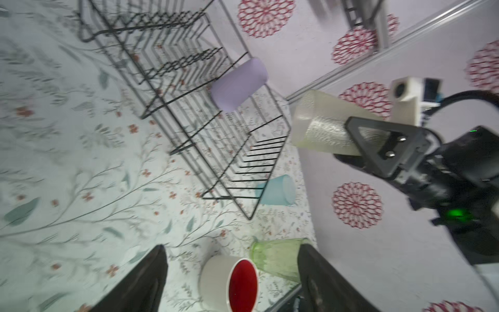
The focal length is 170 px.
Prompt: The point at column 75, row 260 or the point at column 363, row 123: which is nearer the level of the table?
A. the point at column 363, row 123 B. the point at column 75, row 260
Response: B.

